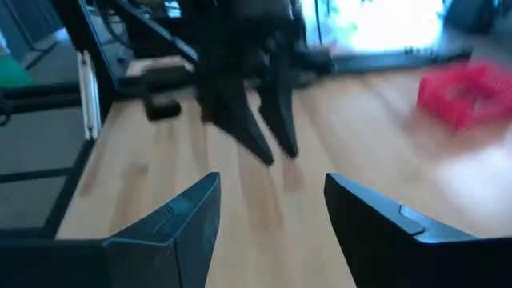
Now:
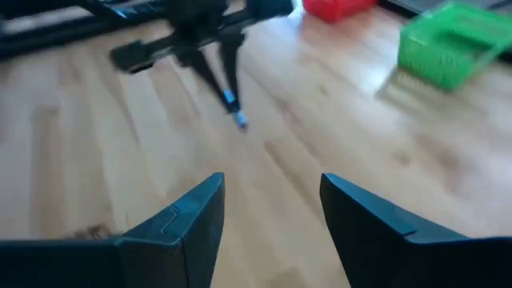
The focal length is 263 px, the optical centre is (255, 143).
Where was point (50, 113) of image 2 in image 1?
[140, 173]
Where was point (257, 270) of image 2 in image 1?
out of view
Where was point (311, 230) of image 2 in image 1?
out of view
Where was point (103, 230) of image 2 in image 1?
out of view
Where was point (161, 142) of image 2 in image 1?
[234, 250]
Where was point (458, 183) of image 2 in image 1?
out of view
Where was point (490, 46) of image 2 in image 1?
out of view
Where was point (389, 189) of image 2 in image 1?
out of view
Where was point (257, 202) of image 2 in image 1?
out of view
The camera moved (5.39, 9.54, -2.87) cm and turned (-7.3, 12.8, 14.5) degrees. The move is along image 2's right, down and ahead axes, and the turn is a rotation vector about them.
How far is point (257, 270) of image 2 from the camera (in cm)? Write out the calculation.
In image 1: out of view, so can't triangulate
Estimated depth ≈ 22.6 cm
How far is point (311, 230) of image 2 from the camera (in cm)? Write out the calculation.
In image 1: out of view, so can't triangulate
Estimated depth ≈ 24.7 cm
